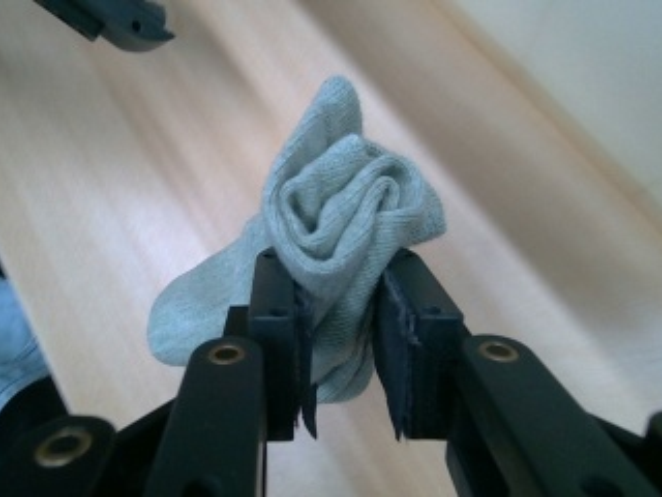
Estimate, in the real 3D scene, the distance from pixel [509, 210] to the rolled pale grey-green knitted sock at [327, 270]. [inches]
4.1
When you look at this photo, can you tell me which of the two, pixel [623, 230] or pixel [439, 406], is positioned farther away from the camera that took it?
pixel [623, 230]
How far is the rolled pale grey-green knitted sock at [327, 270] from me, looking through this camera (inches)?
3.4
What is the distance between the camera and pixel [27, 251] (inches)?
7.4
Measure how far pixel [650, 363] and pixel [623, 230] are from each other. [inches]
1.7
